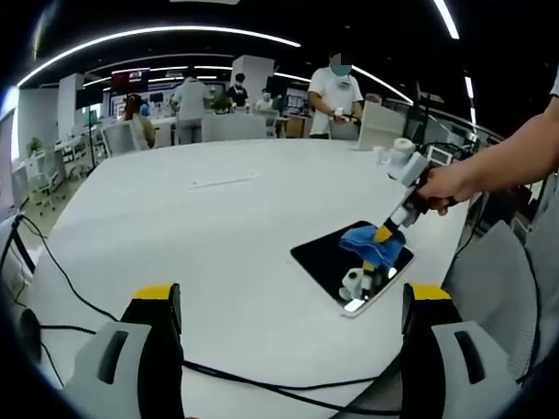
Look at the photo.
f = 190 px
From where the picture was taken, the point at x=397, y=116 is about 1320 millimetres away.
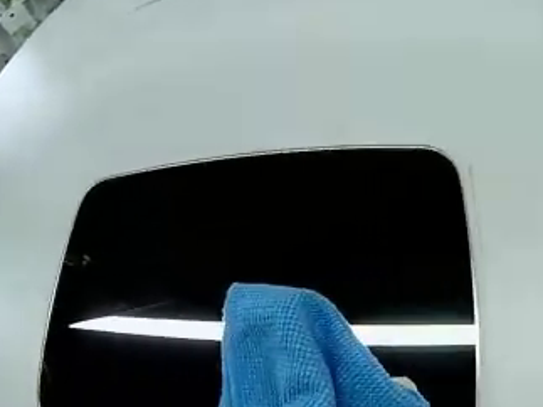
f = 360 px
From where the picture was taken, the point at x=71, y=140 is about 275 millimetres away.
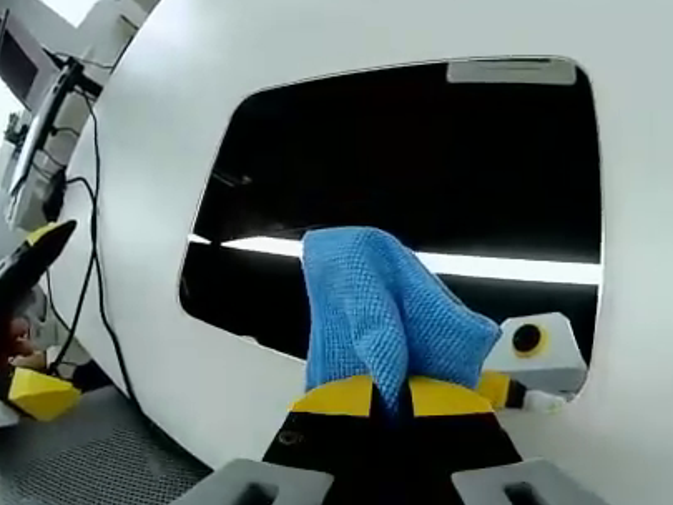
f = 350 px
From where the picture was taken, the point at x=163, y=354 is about 214 millimetres away.
